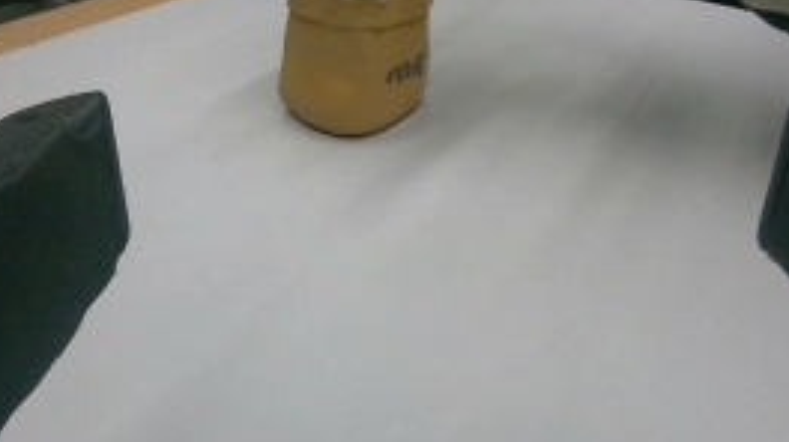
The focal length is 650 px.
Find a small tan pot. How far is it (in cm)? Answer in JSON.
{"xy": [357, 43], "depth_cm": 31.9}
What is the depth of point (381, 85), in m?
0.332
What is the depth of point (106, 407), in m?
0.201
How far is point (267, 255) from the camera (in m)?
0.265
